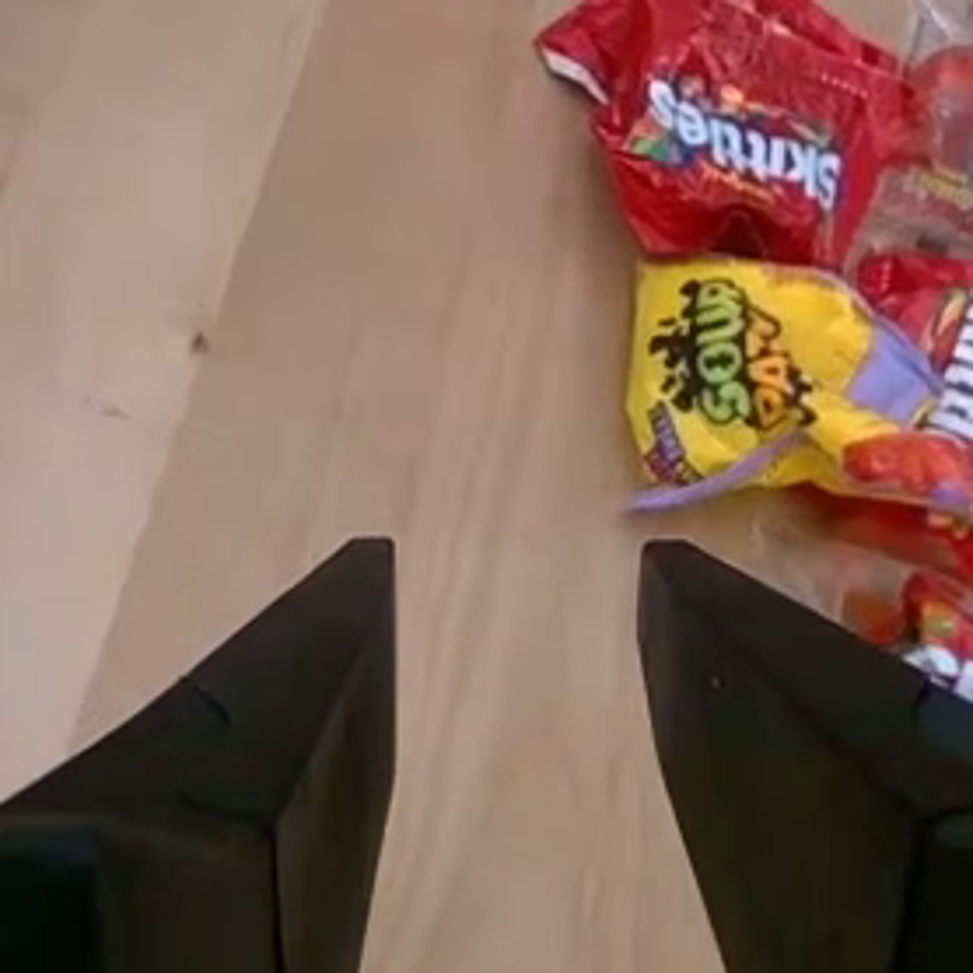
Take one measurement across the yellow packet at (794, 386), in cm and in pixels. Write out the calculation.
True span ≈ 6.2 cm
Edges: (632, 381), (936, 391)
Apparent span = √((936 - 632)² + (391 - 381)²) = 304 px
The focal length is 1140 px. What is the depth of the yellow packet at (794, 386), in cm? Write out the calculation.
Distance from the camera = focal length · true span / apparent span = 1140 · 6.2 / 304 = 23.2 cm
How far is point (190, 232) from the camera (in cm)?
23.0
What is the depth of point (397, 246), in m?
0.24
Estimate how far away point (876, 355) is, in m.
0.23
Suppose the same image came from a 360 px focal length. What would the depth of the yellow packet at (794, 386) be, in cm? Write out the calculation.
Distance from the camera = focal length · true span / apparent span = 360 · 6.2 / 304 = 7.3 cm
